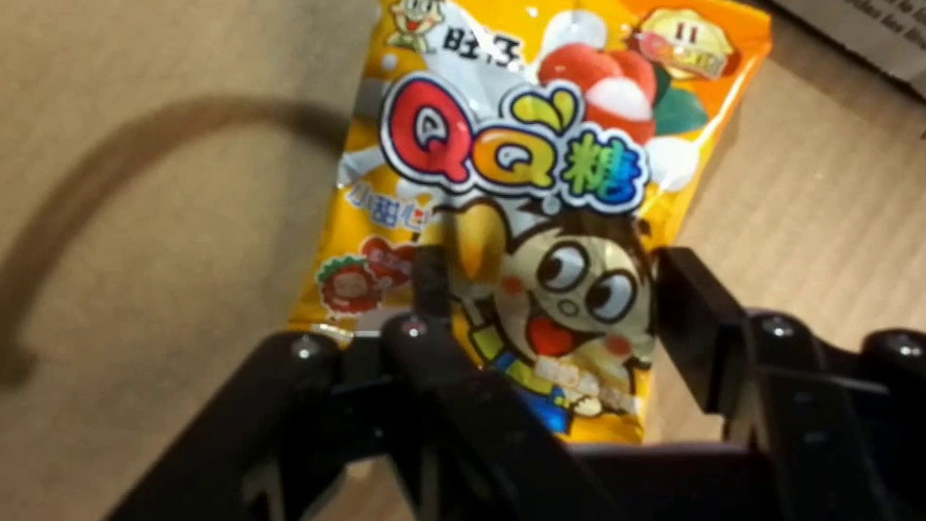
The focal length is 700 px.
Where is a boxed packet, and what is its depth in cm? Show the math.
Location: (558, 70)
Opposite edges: (351, 123), (677, 229)
Apparent size = √((677 - 351)² + (229 - 123)²) = 343 px
Actual size ≈ 7.4 cm
Distance = focal length · actual size / apparent size = 700 · 7.4 / 343 = 15.1 cm
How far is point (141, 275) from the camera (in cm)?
17.2
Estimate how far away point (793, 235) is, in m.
0.176
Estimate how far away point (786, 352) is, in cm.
11.9
